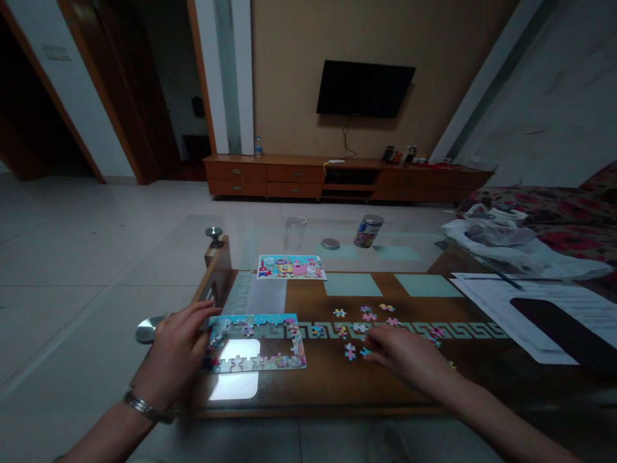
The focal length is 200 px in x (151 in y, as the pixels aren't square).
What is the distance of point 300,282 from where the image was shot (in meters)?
0.84

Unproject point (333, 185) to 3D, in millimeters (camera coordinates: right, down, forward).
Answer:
(212, -521, 1761)

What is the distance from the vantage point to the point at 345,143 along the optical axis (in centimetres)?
185.6

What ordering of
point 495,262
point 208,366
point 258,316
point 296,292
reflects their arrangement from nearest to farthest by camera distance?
point 208,366, point 258,316, point 495,262, point 296,292

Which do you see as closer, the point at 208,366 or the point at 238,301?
the point at 208,366

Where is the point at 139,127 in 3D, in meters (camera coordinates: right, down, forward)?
(-1.609, -1.318, 1.714)

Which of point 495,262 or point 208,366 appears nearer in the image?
point 208,366

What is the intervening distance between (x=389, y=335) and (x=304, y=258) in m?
0.28

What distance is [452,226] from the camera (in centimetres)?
73.7

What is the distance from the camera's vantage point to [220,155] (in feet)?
5.58

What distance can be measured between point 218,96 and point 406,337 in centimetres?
206.7

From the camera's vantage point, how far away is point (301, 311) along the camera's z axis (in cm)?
70.5

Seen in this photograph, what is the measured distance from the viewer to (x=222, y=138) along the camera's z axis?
5.308 ft

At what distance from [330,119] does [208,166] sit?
3.694 ft

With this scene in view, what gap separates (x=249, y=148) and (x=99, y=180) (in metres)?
1.54

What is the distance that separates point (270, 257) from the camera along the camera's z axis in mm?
507

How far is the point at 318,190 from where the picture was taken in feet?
5.77

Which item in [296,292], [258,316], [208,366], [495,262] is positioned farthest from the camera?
[296,292]

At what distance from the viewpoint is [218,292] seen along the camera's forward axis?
0.65 metres

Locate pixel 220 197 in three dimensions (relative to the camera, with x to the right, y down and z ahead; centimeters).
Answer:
(-81.3, -41.5, 175.3)

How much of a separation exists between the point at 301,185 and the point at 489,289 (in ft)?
4.74

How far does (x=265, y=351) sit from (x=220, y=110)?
2.00 metres

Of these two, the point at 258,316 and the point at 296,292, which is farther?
the point at 296,292
